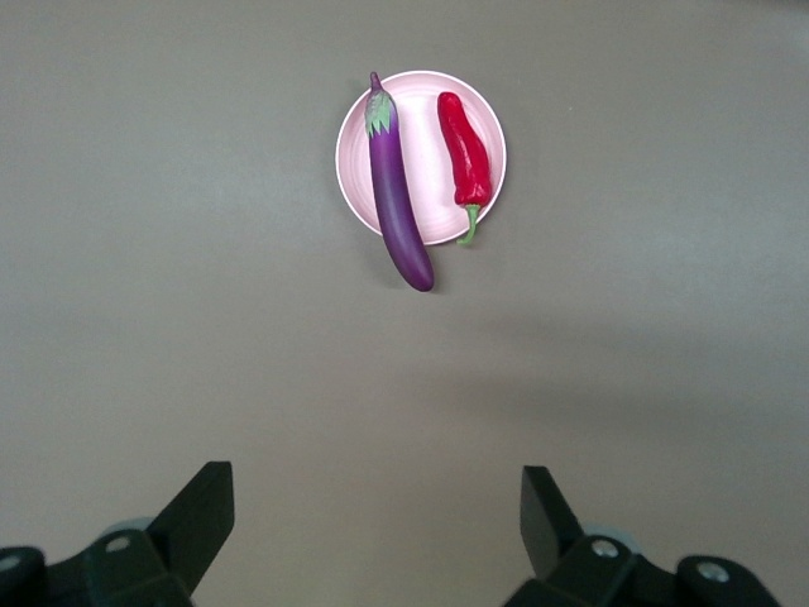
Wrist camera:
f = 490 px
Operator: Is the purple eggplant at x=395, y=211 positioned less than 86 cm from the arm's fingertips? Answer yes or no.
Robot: yes
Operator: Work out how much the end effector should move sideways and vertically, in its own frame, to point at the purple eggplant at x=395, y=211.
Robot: 0.5 cm left / 13.6 cm up
